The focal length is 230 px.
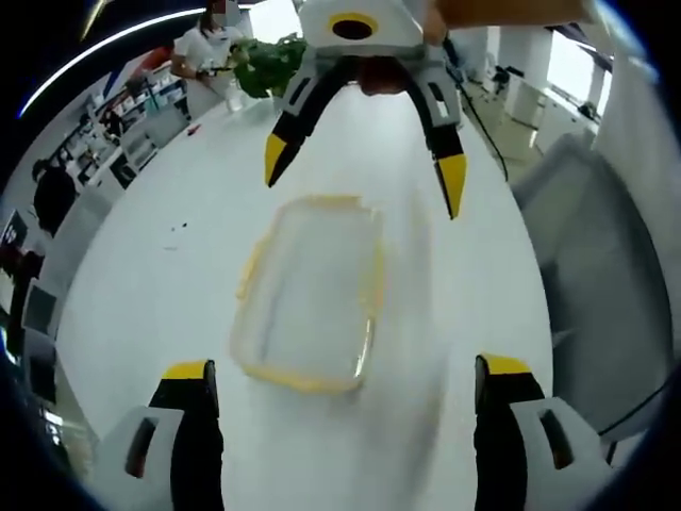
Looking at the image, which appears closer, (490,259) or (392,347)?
(392,347)

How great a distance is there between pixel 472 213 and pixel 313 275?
24.9 centimetres

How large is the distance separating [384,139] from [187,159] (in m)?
0.577

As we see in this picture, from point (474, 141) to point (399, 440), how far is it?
0.582 metres

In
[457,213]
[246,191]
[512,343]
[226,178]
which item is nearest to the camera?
[457,213]

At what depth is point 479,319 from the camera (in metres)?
0.214

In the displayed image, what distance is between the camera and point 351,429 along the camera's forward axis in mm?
168

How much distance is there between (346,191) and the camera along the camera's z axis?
1.124 feet

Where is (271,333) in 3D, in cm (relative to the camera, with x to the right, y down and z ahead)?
(-8.1, 8.4, 22.8)

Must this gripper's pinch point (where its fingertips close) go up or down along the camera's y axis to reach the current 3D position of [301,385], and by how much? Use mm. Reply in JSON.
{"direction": "down", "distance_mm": 78}

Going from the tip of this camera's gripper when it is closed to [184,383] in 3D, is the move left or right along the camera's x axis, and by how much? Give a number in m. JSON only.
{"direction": "left", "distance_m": 0.063}

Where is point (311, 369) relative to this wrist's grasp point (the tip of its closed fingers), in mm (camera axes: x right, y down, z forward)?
(-33, 63, 80)

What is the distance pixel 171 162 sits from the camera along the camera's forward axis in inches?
21.38

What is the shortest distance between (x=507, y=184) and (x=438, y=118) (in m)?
0.321

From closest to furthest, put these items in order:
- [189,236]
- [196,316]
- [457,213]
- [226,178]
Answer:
1. [457,213]
2. [196,316]
3. [189,236]
4. [226,178]

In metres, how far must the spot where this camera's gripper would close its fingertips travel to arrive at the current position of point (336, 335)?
0.103

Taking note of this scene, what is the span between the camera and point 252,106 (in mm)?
699

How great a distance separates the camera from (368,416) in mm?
174

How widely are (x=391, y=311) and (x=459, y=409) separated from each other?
0.132 meters

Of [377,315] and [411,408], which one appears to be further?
[377,315]

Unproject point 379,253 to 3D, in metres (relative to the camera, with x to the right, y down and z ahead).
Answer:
(0.040, -0.004, 0.274)

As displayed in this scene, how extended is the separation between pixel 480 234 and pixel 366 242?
164 millimetres

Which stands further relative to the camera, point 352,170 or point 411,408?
point 352,170

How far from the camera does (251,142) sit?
1.621 feet

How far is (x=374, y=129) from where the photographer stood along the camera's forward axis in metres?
0.463

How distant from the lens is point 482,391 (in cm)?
6.8

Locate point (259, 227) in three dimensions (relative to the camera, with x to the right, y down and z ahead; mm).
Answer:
(-129, -44, 317)
